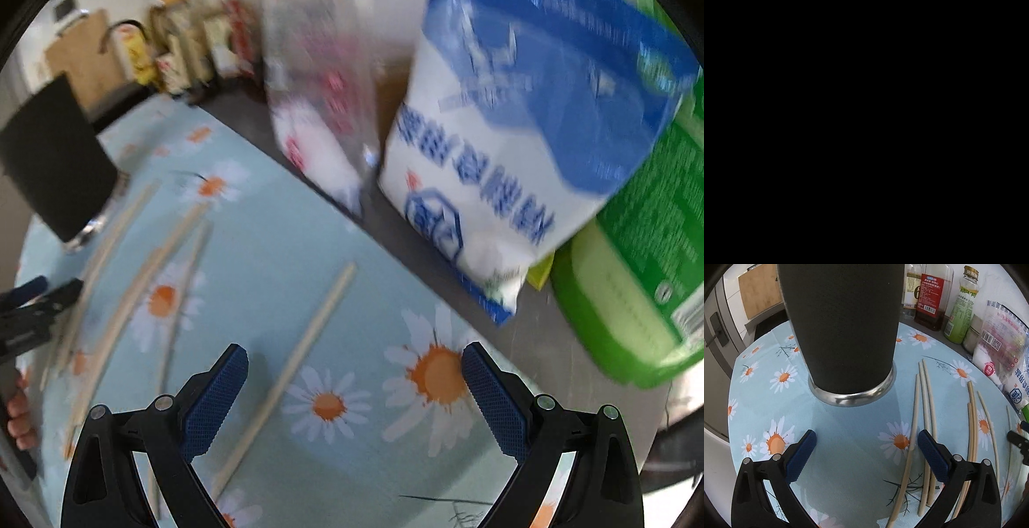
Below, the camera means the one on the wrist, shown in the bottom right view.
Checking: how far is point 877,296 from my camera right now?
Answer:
Depth: 2.4in.
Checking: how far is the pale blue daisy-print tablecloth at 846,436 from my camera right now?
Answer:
Depth: 4.5in.
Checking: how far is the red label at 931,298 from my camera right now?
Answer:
Depth: 7.5in.
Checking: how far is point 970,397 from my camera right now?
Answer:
Depth: 5.4in.
